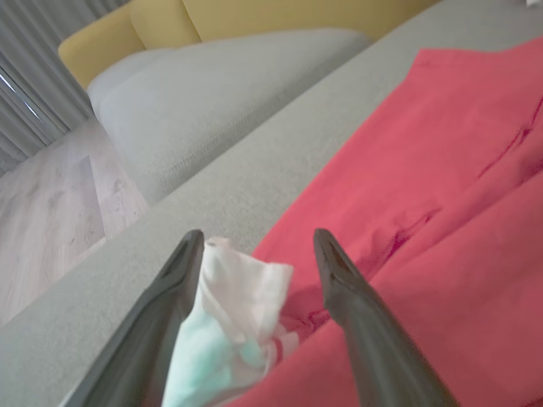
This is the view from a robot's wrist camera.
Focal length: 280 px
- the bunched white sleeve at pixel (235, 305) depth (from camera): 104 mm
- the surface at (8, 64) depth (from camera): 2369 mm
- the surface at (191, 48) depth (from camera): 1106 mm
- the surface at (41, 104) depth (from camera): 2614 mm
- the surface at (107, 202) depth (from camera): 1223 mm
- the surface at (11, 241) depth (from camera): 1339 mm
